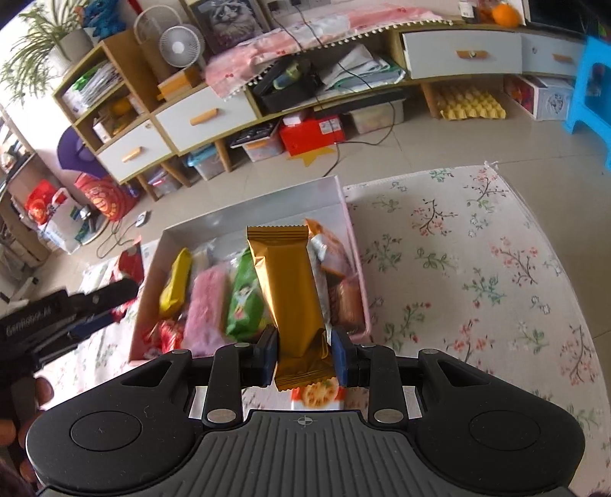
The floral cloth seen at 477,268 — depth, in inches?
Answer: 9.2 inches.
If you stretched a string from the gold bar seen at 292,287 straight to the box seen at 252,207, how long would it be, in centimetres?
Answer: 22.9 centimetres.
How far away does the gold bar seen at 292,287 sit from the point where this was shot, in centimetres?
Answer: 13.1 centimetres.
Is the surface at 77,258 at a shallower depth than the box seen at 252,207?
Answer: No.
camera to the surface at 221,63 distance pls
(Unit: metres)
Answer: 0.762 metres.
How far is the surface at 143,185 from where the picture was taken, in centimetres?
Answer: 114.4 centimetres.
